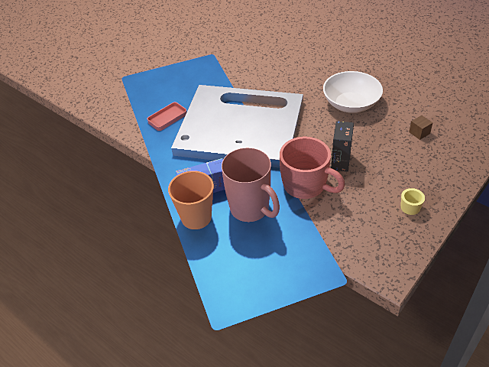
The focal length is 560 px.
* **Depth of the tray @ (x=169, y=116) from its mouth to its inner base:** 0.8 centimeters
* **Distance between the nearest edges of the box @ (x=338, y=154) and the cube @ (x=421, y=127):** 12.6 centimeters
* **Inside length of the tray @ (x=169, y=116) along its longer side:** 7.0 centimeters
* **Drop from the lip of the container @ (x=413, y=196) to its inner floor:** 2.0 centimeters
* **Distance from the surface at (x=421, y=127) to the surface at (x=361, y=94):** 15.9 centimeters
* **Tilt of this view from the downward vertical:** 43 deg
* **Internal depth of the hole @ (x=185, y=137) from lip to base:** 0.9 centimeters
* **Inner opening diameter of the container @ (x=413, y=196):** 2.8 centimeters
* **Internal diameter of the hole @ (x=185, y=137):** 1.6 centimeters
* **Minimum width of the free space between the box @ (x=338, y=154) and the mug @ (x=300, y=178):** 1.6 centimeters
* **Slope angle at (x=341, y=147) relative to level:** 90 deg
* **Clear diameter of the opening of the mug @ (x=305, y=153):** 7.4 centimeters
